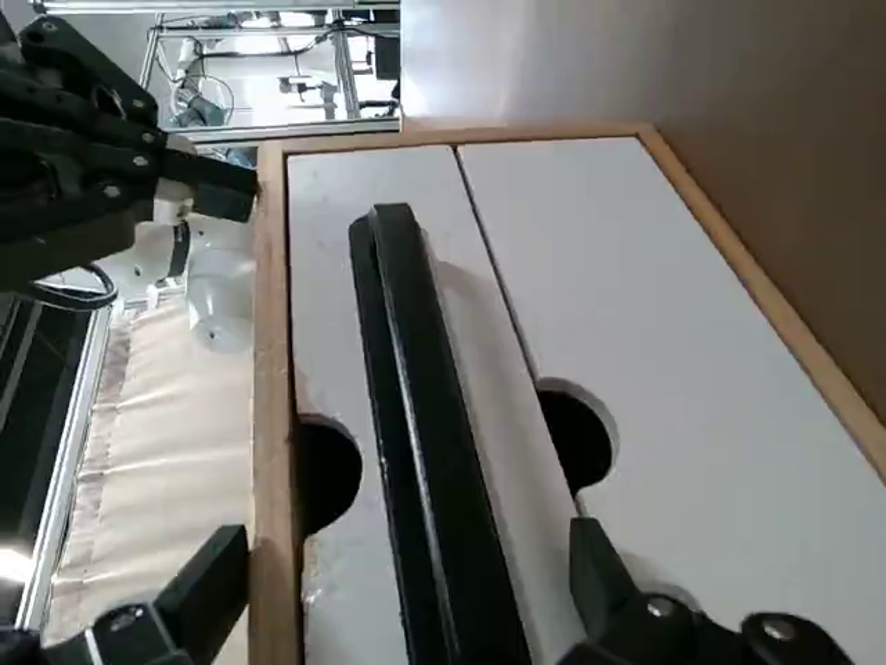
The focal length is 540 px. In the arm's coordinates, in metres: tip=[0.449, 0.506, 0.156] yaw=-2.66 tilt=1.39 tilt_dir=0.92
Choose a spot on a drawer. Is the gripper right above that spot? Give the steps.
Drawer: pixel (326, 305)
Spot straight below the gripper: (415, 522)
Offset right in the image ≈ -0.080 m
Offset up in the image ≈ 0.032 m
Image right, in the arm's axes = (cos(yaw), sin(yaw)) = (cos(-2.66), sin(-2.66)) = (-0.886, -0.463)
Image up, in the arm's axes = (-sin(yaw), cos(yaw)) = (0.463, -0.886)
Move = offset right * image right + offset up * image up = -0.080 * (-0.886, -0.463) + 0.032 * (0.463, -0.886) = (0.086, 0.009) m
New position = tip + move = (0.449, 0.506) + (0.086, 0.009) = (0.535, 0.515) m
Distance to move = sqrt(0.086^2 + 0.009^2) = 0.086 m
Lined up (within 0.02 m)? 0.086 >= 0.02, so no
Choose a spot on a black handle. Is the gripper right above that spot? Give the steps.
Black handle: pixel (424, 457)
Spot straight below the gripper: (415, 522)
Offset right in the image ≈ 0.008 m
Offset up in the image ≈ 0.032 m
Image right, in the arm's axes = (cos(yaw), sin(yaw)) = (cos(-2.66), sin(-2.66)) = (-0.886, -0.463)
Image up, in the arm's axes = (-sin(yaw), cos(yaw)) = (0.463, -0.886)
Move = offset right * image right + offset up * image up = 0.008 * (-0.886, -0.463) + 0.032 * (0.463, -0.886) = (0.008, -0.032) m
New position = tip + move = (0.449, 0.506) + (0.008, -0.032) = (0.457, 0.474) m
Distance to move = sqrt(0.008^2 + (-0.032)^2) = 0.033 m
Lined up (within 0.02 m)? 0.033 >= 0.02, so no
